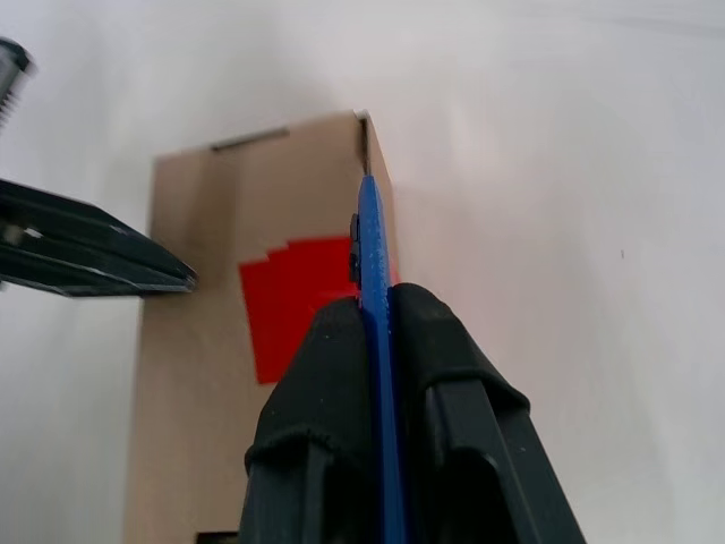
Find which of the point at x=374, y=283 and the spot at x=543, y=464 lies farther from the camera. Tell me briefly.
The point at x=374, y=283.
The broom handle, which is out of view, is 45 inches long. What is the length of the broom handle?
45 inches
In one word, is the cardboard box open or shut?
Shut
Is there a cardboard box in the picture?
Yes, there is.
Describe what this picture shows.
Black gripper fingers hold a thin blue object above a brown cardboard box with a red patch on it, on a whitish surface.
